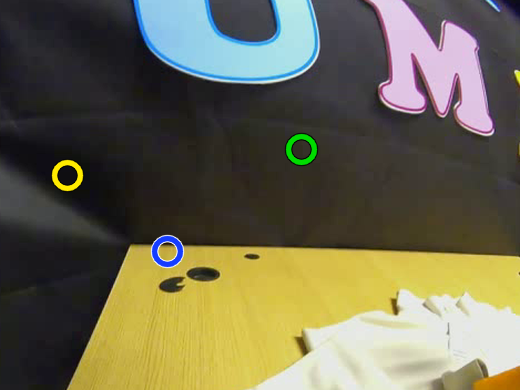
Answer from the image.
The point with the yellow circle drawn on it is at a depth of 52 centimetres.
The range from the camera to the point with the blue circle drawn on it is 60 centimetres.
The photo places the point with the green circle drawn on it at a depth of 62 centimetres.
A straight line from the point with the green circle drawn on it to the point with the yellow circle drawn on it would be 40 centimetres long.
